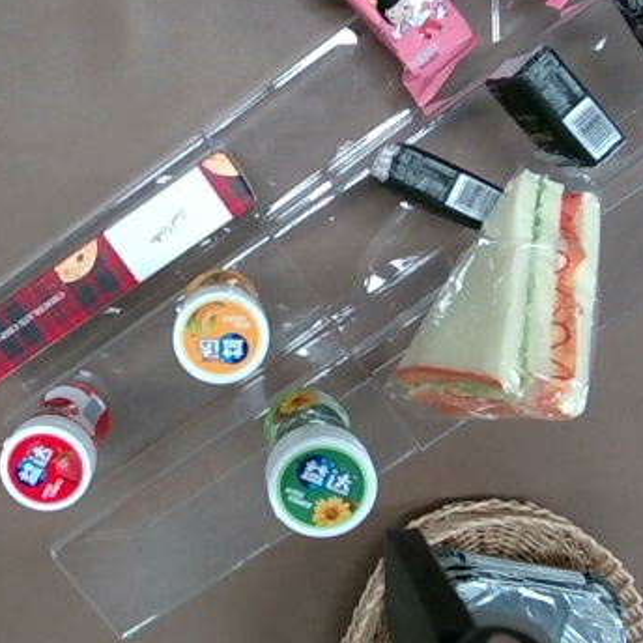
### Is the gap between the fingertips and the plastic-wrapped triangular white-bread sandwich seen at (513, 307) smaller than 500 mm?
yep

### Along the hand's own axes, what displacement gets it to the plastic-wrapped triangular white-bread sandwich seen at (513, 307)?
right 145 mm, up 20 mm, forward 191 mm

